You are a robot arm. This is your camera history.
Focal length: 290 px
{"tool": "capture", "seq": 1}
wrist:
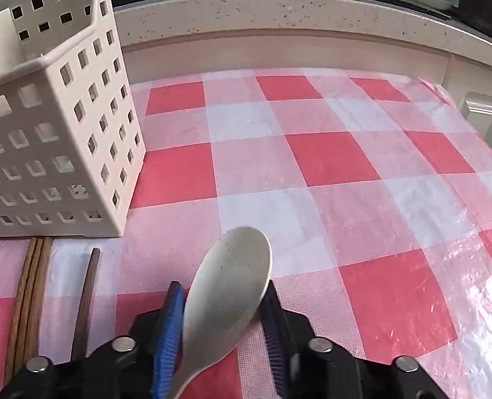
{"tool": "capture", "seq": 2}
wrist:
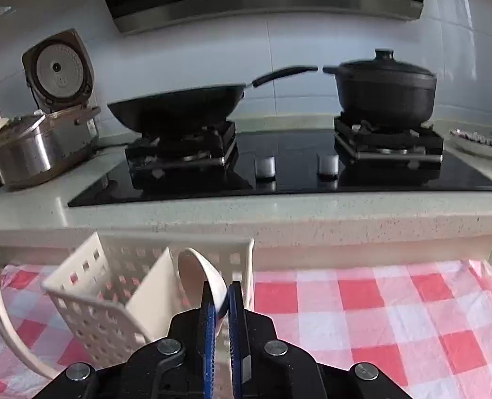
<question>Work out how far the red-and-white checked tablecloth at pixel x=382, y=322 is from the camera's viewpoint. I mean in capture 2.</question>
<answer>29.6cm from the camera.</answer>
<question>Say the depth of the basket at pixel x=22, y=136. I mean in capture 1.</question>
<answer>The basket at pixel x=22, y=136 sits about 9.4cm away.</answer>
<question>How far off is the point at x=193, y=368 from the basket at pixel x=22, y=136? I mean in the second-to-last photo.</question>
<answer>12.1cm</answer>
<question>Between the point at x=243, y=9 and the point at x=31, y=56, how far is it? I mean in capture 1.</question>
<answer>About 20.0cm, straight-line.</answer>
